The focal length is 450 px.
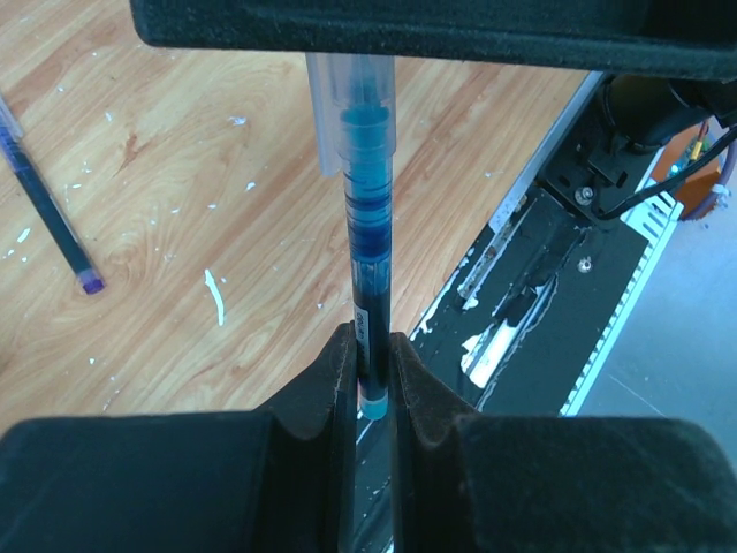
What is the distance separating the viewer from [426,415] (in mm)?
77

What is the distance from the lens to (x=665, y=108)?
0.972 feet

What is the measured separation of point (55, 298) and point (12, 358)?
0.037 m

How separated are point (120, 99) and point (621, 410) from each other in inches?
15.38

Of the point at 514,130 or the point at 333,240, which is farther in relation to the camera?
the point at 514,130

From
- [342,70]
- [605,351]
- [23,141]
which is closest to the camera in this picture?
[342,70]

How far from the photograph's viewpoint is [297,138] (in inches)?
11.43

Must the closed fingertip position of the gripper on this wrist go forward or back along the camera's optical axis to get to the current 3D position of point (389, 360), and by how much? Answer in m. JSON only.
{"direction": "back", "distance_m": 0.026}

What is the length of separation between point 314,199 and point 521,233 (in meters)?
0.148

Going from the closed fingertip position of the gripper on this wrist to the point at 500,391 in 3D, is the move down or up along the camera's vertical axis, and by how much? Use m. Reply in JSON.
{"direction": "down", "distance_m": 0.055}

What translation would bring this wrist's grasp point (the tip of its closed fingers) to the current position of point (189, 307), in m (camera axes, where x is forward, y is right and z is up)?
(0.111, -0.107, 0.003)

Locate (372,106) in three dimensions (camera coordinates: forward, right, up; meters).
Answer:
(0.087, -0.001, 0.034)

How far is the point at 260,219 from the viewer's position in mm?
278

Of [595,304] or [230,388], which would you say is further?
[595,304]

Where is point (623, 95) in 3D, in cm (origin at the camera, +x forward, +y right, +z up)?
(32.0, 17.8, 13.3)

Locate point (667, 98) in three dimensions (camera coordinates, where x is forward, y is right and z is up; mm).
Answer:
(291, 191, 119)

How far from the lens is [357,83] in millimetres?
84

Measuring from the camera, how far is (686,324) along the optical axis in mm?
345

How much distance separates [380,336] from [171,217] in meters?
0.192

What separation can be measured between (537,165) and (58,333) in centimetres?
32.8

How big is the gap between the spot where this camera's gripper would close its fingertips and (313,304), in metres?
0.135

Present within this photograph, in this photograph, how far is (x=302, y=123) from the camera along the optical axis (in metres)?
0.293

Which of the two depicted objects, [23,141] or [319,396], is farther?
[23,141]

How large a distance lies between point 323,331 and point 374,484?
0.323 ft

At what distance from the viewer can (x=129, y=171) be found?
26.2 centimetres

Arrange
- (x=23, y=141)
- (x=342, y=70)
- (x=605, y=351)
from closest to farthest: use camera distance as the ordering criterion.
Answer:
(x=342, y=70) < (x=23, y=141) < (x=605, y=351)

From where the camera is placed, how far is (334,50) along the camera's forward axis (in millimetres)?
57
